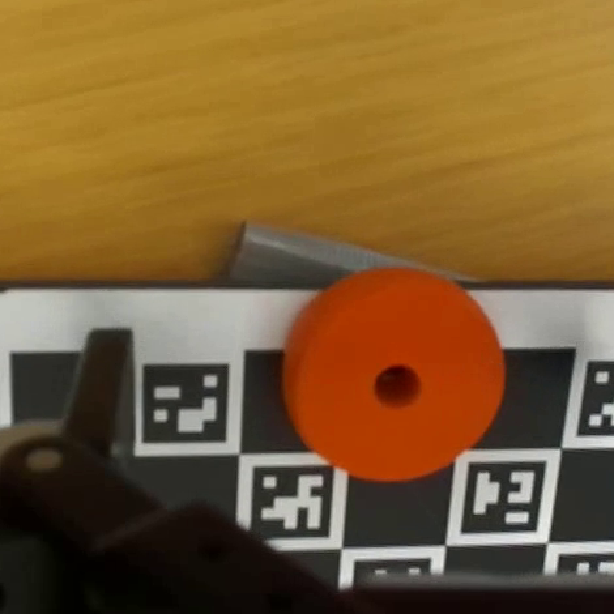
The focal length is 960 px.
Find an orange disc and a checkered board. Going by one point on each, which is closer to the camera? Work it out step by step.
Orange disc: at (361, 358), depth ≈ 16.1 cm
Checkered board: at (497, 502), depth ≈ 18.1 cm
Depths: 16.1 < 18.1
Answer: orange disc
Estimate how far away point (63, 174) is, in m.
0.178
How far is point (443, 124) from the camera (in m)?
0.183
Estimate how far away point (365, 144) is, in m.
0.182
